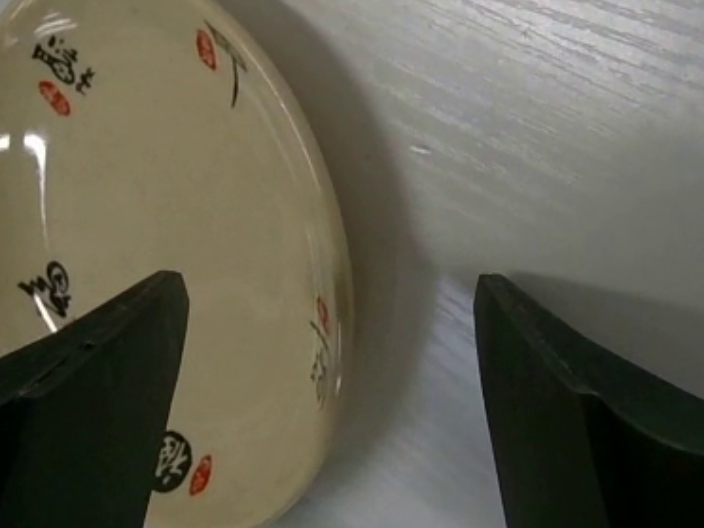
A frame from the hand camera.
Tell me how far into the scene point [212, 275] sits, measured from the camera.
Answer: 19.7 cm
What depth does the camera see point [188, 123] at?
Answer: 18.8 cm
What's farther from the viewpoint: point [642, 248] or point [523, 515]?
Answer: Point [642, 248]
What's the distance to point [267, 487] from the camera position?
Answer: 19.2 cm
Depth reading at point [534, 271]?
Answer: 14.4 cm
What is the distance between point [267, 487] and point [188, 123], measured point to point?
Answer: 9.4 cm
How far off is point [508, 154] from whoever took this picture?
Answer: 14.1 cm
